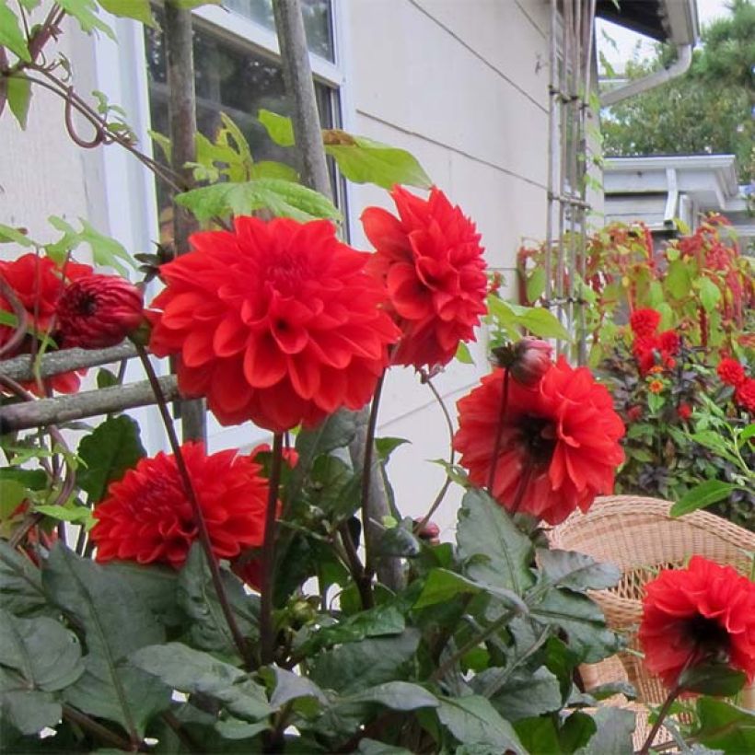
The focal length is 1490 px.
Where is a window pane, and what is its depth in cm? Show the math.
Position in the image: (227, 92)
Edges: (146, 61), (331, 127)
Size in pixels = √((331 − 146)² + (127 − 61)²) = 196 px
Physical size ≈ 28.2 cm
Depth = focal length × physical size ÷ size in pixels = 1490 × 28.2 ÷ 196 = 214.4 cm
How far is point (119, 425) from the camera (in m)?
1.026
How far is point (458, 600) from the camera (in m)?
0.881
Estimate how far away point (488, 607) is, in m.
0.899
